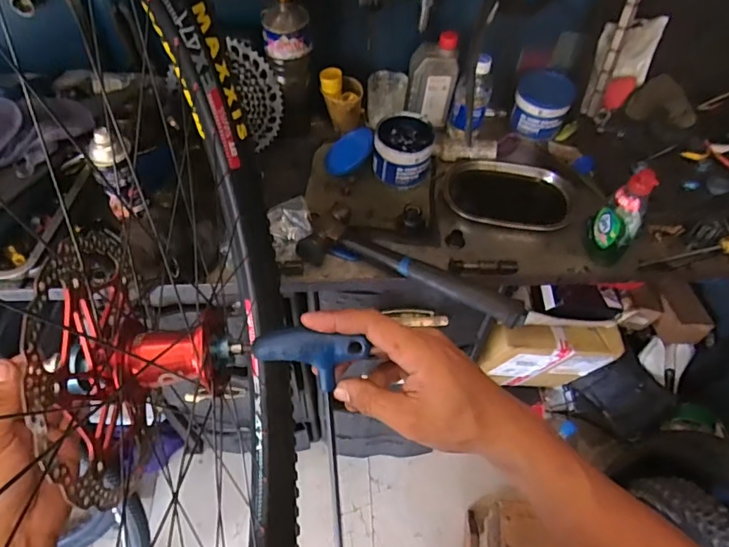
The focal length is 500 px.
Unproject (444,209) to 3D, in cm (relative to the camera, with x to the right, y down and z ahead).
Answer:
(13.8, -11.0, 87.1)

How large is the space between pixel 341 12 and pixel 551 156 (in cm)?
45.3

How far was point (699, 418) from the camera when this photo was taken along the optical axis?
1.209 metres

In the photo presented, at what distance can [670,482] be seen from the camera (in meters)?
1.058

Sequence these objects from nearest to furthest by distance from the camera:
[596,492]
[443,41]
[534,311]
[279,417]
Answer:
1. [596,492]
2. [279,417]
3. [443,41]
4. [534,311]

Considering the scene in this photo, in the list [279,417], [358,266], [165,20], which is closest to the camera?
[165,20]

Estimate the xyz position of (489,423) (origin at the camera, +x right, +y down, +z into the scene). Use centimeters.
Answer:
(8.4, 10.2, 34.2)

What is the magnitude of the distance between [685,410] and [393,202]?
3.030 ft

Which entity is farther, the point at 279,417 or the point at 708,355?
the point at 708,355

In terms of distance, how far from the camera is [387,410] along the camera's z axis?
354 millimetres

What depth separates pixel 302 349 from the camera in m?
0.359

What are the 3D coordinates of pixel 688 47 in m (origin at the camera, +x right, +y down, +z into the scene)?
(0.589, -0.412, 0.936)

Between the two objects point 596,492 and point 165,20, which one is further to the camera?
point 165,20

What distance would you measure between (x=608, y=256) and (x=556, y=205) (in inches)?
10.96

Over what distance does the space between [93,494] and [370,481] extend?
1205 millimetres

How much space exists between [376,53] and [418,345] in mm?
690

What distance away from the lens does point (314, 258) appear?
2.539 feet

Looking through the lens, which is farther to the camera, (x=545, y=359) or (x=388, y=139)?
(x=545, y=359)

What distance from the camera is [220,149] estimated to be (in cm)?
57.9

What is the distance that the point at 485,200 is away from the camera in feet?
3.855

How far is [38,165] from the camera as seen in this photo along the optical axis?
72.5cm

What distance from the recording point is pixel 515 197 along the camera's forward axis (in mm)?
1120

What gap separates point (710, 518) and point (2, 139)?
53.41 inches
